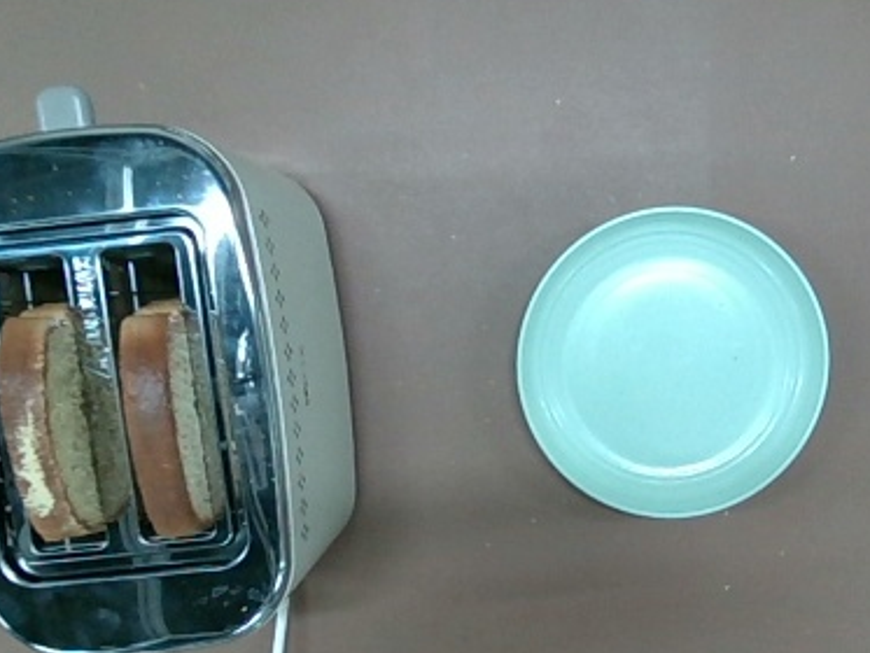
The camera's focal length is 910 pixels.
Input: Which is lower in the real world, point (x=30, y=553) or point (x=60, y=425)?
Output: It's point (x=30, y=553).
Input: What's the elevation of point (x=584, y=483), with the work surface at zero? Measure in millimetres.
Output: It's 18 mm up.
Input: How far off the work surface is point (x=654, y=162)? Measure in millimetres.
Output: It's 0 mm up.
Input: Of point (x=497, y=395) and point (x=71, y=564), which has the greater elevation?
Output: Point (x=71, y=564) is higher.
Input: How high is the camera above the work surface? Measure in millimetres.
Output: The camera is at 596 mm.
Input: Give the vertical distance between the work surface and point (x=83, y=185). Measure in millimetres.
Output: It's 183 mm up.
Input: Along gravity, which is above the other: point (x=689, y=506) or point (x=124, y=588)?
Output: It's point (x=124, y=588).
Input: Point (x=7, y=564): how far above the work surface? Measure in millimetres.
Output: It's 186 mm up.
